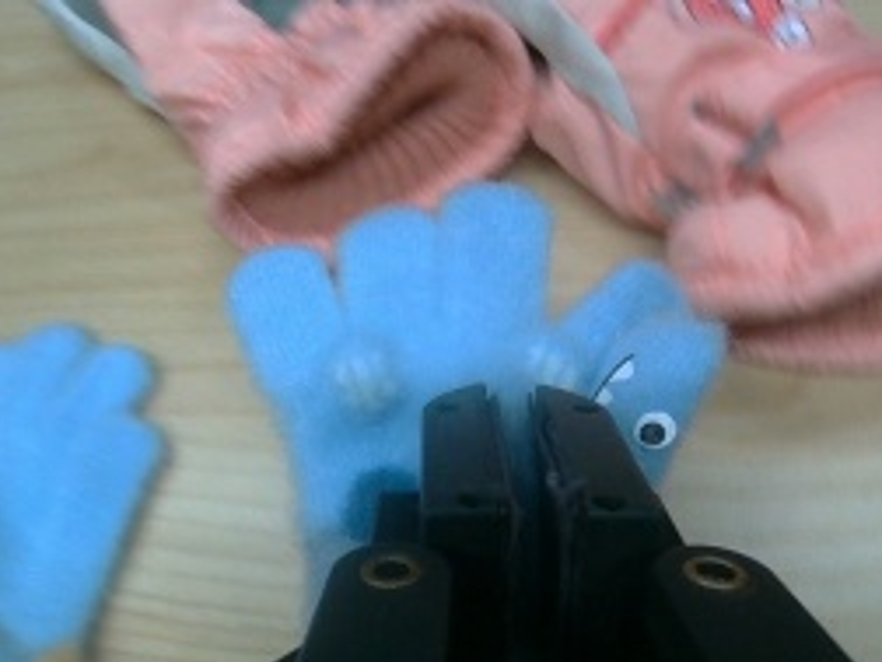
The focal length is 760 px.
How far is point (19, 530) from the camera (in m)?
0.183
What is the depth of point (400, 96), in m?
0.202
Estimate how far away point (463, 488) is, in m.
0.080
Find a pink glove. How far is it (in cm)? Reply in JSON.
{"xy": [348, 113], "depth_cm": 19.2}
